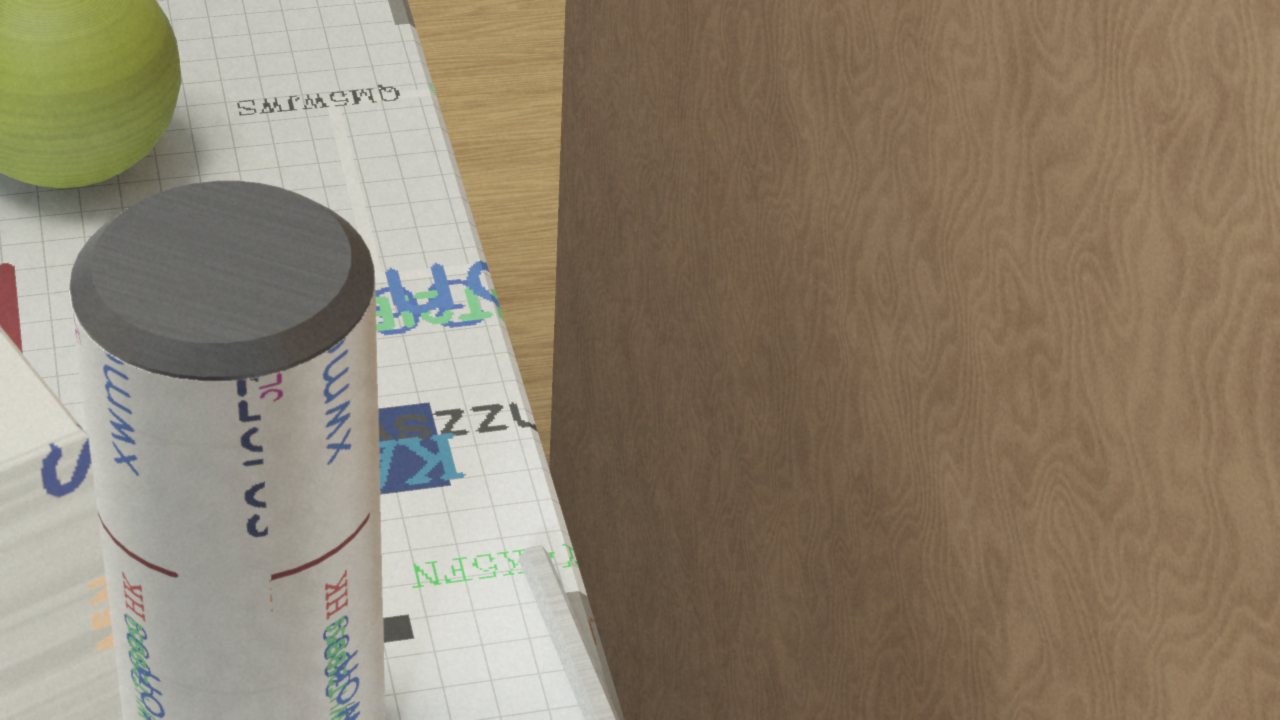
1. Point column 486, row 598 and point column 297, row 524: which of them is farther from the lens?
[A] point column 486, row 598
[B] point column 297, row 524
A
2. Tell me the distance from the viewpoint to point column 62, row 293.
[A] 66.0 centimetres
[B] 31.0 centimetres
A
3. Give the 3D distance separating point column 112, row 530 and point column 486, row 598.
[A] 8.6 centimetres
[B] 12.4 centimetres
B
